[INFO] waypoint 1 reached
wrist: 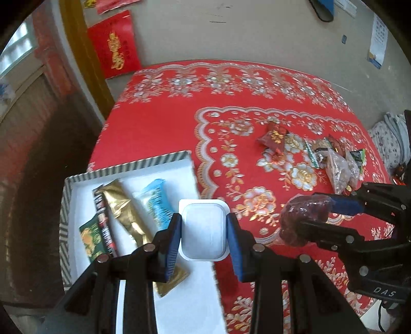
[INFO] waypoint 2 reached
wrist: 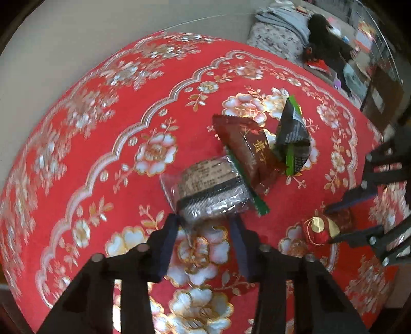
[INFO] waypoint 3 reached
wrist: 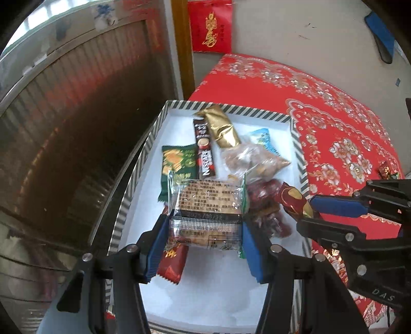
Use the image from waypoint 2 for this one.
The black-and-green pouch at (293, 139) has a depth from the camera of 0.11 metres.
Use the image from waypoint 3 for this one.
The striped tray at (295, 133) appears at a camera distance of 0.22 metres.
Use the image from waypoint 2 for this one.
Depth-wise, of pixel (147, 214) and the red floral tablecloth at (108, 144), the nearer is pixel (147, 214).
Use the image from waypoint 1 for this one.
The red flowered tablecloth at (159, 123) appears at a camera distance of 0.30 metres.
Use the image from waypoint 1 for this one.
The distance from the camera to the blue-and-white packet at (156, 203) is 0.19 metres.
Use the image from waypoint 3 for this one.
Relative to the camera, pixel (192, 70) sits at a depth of 0.61 metres.
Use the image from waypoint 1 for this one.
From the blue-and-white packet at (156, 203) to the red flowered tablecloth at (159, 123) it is 0.18 metres.
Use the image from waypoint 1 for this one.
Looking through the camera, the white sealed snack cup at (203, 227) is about 0.11 metres away.
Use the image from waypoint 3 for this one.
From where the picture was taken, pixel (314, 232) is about 0.09 metres away.
